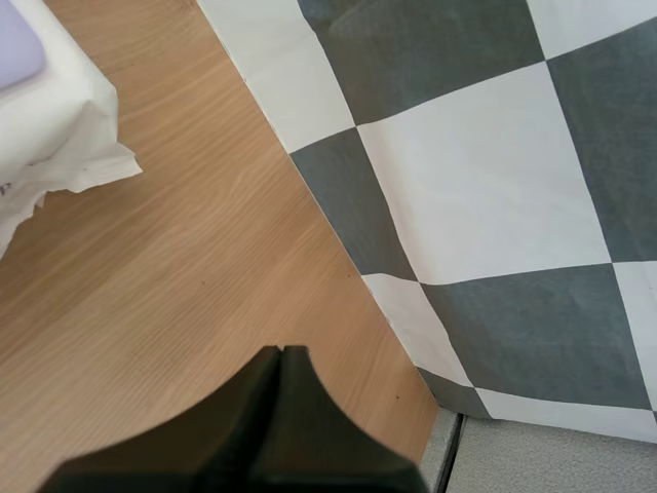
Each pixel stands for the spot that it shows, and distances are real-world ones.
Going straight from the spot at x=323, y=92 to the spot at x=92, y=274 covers 219 millimetres.
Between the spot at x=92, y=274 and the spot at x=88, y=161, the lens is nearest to the spot at x=88, y=161.
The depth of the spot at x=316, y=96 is 332 millimetres.
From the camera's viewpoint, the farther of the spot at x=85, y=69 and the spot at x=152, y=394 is the spot at x=152, y=394.
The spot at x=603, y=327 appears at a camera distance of 315 millimetres.
